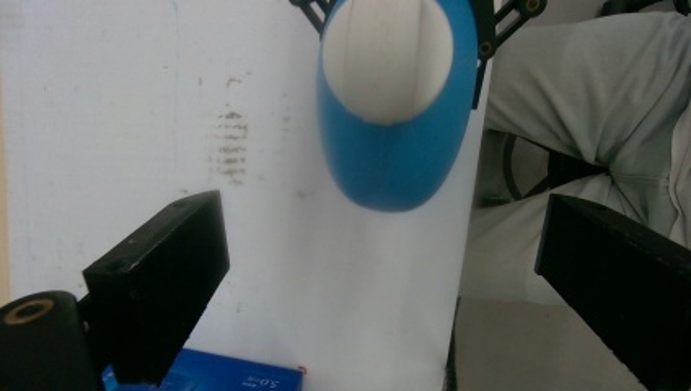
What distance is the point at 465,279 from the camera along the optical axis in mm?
488

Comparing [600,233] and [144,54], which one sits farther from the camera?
[144,54]

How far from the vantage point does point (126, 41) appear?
0.354 metres

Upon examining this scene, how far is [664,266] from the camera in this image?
6.3 centimetres

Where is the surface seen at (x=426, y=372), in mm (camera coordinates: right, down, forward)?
(82, 180, 359)

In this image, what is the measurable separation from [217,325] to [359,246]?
17.9cm

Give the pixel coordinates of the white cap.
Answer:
[388, 56]

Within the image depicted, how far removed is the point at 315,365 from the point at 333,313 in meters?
0.063

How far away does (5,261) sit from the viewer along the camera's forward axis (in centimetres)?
40.8

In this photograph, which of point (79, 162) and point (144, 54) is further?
point (79, 162)

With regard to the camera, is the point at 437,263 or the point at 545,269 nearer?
the point at 545,269

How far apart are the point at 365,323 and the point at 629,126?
39.4 centimetres

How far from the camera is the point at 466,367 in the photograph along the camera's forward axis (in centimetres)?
101.1

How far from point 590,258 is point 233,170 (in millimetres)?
327

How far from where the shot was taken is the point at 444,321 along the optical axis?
1.147 feet

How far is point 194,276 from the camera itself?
8.3 centimetres

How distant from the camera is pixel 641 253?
2.64 inches

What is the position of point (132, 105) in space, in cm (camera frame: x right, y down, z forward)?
(-22.0, -9.4, 36.2)
